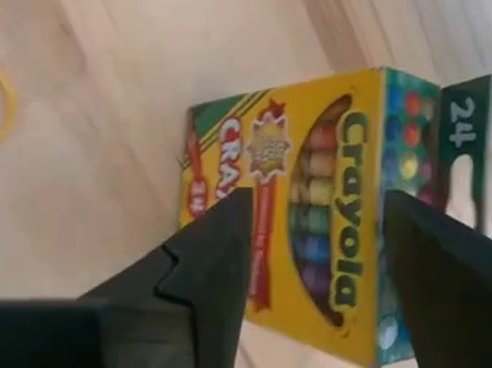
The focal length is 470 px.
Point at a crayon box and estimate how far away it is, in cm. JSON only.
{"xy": [323, 142], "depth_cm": 12.8}
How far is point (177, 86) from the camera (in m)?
0.187
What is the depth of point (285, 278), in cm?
13.0
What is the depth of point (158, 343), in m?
0.051
